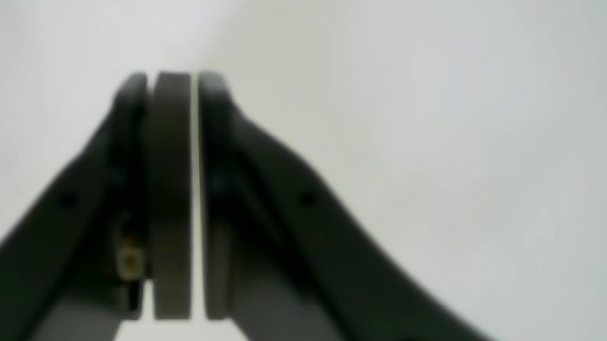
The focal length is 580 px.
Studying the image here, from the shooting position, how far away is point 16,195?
0.21m

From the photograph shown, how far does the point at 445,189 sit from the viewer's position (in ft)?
0.81

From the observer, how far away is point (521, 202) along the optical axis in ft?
0.84

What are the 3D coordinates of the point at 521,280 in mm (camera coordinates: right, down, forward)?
(84, 43, 256)

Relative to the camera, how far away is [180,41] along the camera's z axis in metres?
0.23

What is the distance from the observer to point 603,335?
0.869 feet

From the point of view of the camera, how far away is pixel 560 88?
25.6 centimetres

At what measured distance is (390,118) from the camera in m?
0.24

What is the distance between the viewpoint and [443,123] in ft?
0.81

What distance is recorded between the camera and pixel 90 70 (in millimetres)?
215

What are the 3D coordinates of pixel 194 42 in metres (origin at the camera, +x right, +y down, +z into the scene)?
(-0.044, -0.051, 0.226)

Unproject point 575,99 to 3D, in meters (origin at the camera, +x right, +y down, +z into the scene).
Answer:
(0.106, -0.029, 0.258)
